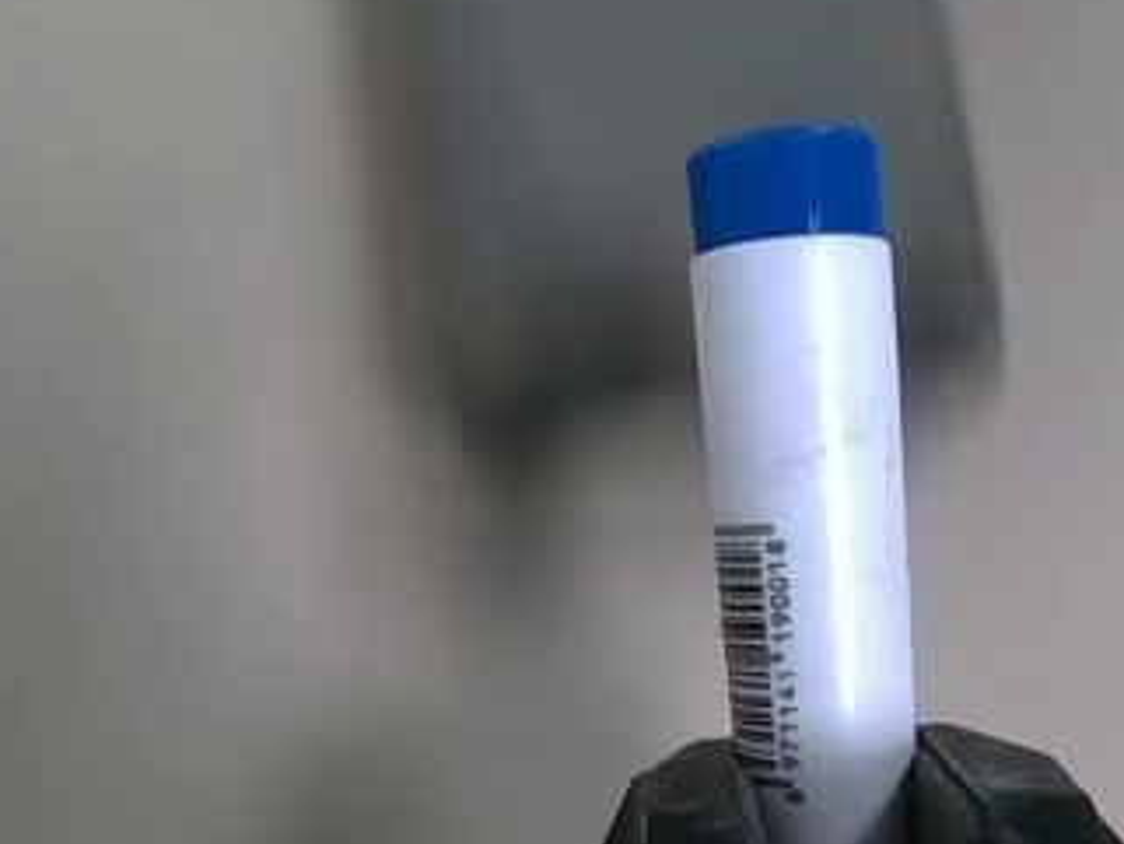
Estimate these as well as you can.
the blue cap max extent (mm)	12
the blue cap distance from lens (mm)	89
